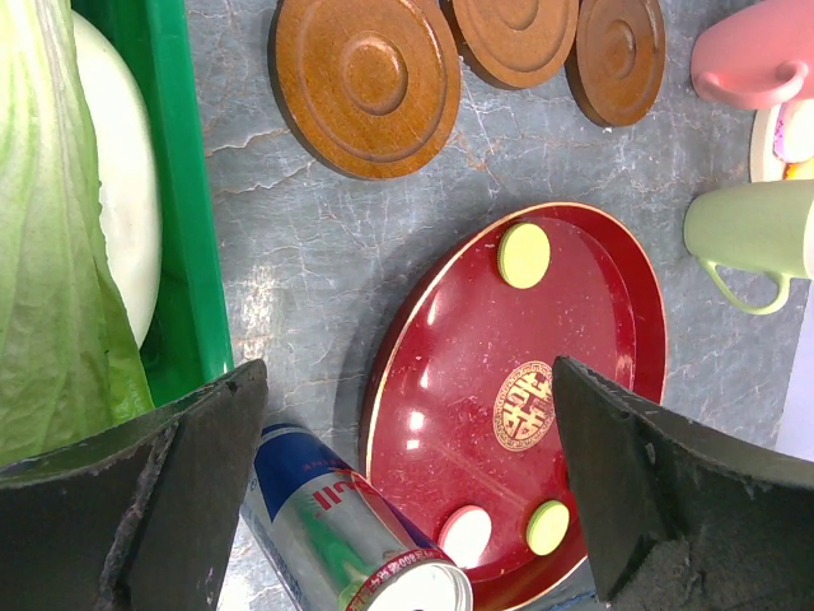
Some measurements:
**Is the green mug at [751, 228] sitting left or right of the drink can at [344, 550] in the photo?**
Right

**would the drink can at [344, 550] travel farther from the camera or closer to it on its way to the green mug at [751, 228]?**
Farther

**Compared to the drink can at [344, 550], which way vertically is the green mug at [751, 228] in the image, down or up?**
Up

